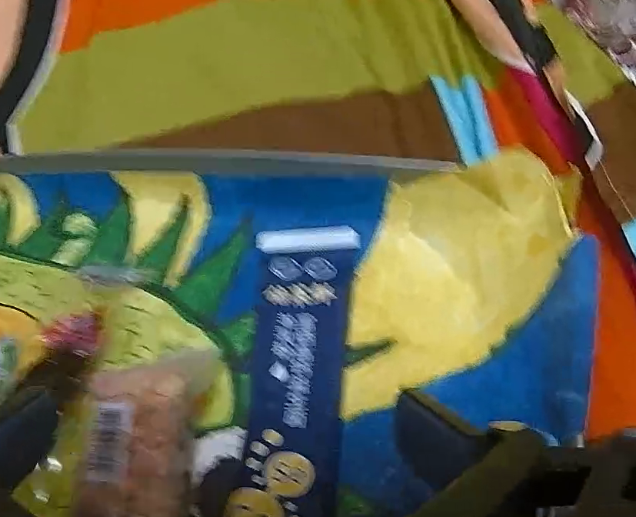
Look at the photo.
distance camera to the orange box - Can't see any orange box.
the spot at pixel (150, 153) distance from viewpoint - 28.5 centimetres.
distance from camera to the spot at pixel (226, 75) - 31.4 centimetres.
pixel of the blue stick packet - (300, 366)
